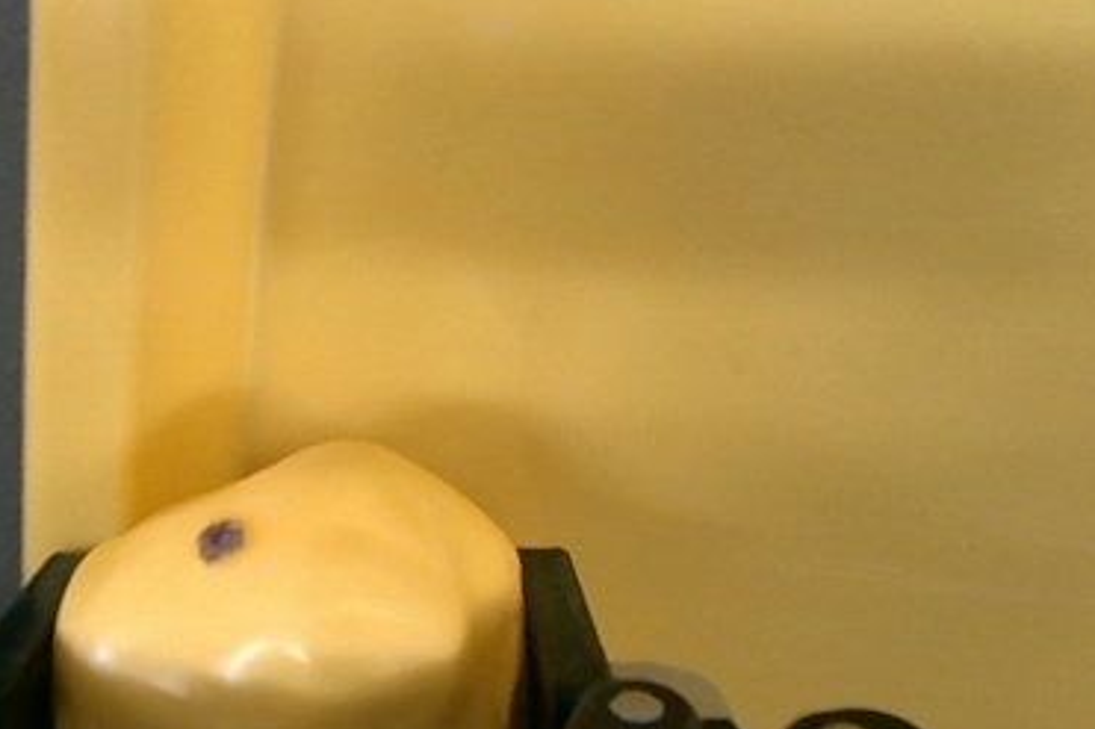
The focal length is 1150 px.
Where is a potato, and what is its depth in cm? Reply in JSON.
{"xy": [290, 668], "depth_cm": 11.5}
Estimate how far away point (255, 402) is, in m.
0.17
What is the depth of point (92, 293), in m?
0.14
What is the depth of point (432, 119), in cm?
15.8
